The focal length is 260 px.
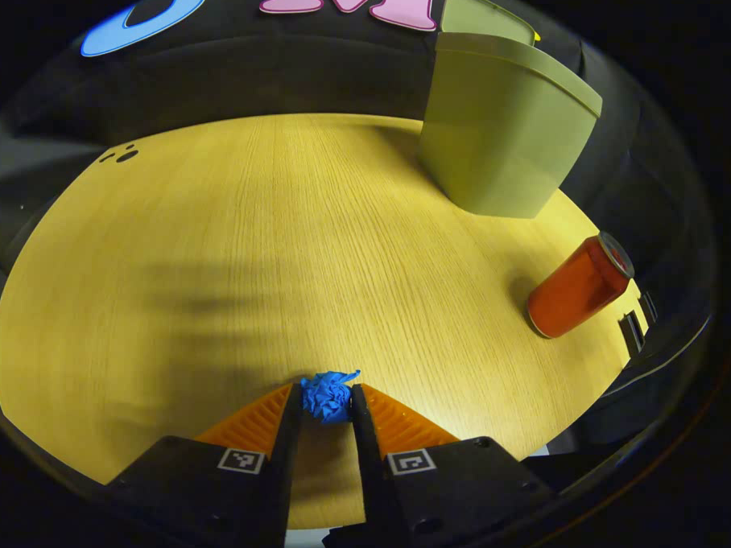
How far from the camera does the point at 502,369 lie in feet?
0.59

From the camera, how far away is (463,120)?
9.83 inches

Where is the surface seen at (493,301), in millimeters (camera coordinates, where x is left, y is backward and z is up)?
(-122, -221, -28)

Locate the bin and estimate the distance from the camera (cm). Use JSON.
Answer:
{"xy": [501, 131], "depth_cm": 20.7}

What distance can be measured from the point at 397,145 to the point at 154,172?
402mm

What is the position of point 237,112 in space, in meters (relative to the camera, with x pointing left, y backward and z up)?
(0.253, -0.396, 0.398)

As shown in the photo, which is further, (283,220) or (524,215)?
(524,215)

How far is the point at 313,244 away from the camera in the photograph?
0.22 metres

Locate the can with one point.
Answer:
(576,285)

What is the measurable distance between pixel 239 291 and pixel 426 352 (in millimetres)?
149

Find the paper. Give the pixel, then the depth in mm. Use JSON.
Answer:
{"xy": [328, 397], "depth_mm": 125}

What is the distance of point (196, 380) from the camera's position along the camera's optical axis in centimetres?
12.8

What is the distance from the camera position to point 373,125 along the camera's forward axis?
45.6 centimetres

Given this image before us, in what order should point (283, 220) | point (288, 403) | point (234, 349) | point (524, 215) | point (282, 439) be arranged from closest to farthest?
1. point (282, 439)
2. point (288, 403)
3. point (234, 349)
4. point (283, 220)
5. point (524, 215)

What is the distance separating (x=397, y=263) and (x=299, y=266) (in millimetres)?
84

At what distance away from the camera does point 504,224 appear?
0.30 m

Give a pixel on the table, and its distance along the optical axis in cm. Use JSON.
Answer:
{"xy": [226, 244], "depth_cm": 20.2}

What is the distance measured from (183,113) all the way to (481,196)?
0.59m

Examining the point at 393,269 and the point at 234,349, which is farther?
the point at 393,269

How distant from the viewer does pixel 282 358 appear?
0.15 meters

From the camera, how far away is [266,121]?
403mm
